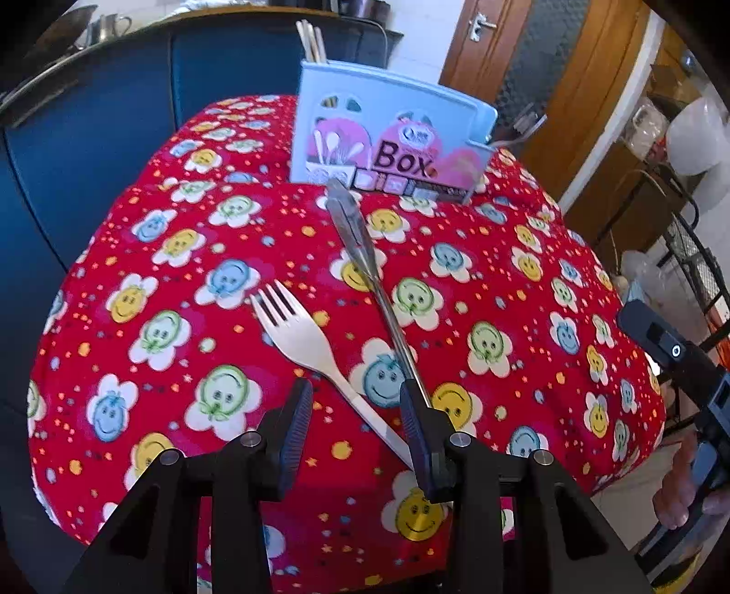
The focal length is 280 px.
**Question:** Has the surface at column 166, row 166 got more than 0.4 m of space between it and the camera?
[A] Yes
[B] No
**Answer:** B

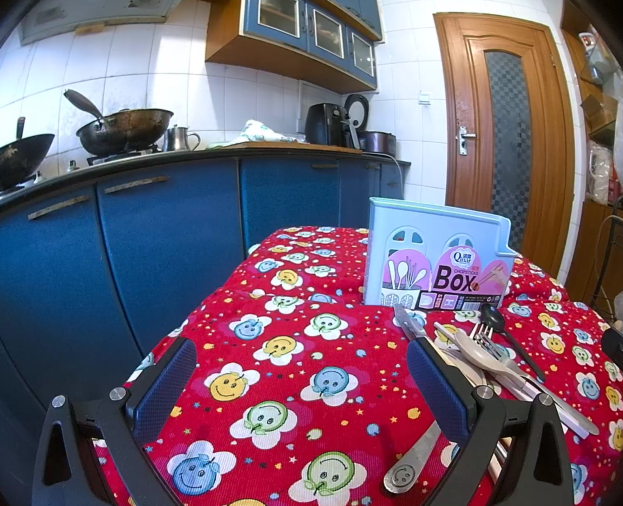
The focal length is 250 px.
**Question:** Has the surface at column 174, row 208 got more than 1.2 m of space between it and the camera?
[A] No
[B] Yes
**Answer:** A

